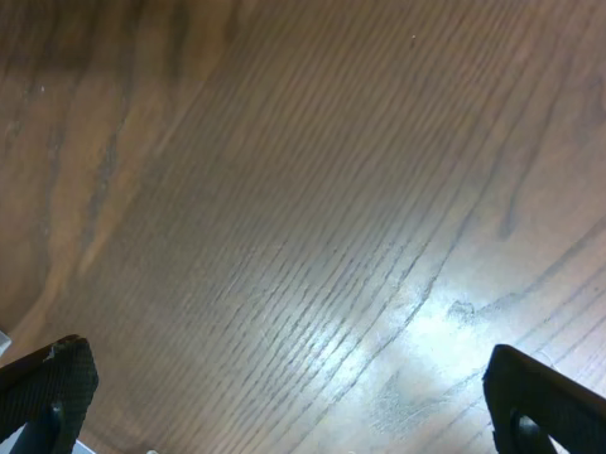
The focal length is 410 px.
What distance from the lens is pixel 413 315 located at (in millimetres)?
240

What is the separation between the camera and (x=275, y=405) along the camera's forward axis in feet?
0.811

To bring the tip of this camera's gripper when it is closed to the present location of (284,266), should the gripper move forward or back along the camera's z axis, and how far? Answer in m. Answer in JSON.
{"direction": "forward", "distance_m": 0.130}

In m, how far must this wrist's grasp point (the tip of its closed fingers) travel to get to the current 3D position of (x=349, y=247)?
0.136

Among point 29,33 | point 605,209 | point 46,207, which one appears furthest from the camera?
point 605,209

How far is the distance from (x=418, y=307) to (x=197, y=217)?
5.30 inches

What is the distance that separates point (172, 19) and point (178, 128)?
0.164ft

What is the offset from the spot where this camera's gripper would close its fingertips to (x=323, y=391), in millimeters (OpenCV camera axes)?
(17, 65, 153)

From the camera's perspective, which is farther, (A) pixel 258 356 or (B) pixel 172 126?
(A) pixel 258 356

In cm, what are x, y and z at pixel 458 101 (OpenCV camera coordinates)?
(7.9, -6.4, 21.1)

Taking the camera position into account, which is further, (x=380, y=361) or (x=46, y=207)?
(x=380, y=361)

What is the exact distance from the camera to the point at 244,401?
0.244m

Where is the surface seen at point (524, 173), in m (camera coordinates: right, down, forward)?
(0.119, -0.029, 0.225)

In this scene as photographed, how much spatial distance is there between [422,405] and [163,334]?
163mm

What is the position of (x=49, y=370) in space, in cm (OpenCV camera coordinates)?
(-4.9, 2.8, 7.7)

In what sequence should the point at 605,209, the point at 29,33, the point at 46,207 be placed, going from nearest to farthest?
the point at 29,33 → the point at 46,207 → the point at 605,209

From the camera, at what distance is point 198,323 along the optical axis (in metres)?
0.229

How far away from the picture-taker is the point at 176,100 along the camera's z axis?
0.649ft

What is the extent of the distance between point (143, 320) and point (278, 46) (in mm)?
163

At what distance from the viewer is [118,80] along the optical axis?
0.633ft

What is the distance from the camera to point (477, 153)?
0.219m

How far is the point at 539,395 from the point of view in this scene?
7.7 centimetres

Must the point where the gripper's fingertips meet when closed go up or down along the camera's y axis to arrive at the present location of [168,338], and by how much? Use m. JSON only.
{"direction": "down", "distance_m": 0.029}

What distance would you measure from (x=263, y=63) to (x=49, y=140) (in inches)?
4.43

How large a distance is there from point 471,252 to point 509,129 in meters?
0.069

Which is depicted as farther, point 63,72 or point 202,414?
point 202,414

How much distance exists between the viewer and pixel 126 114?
197 millimetres
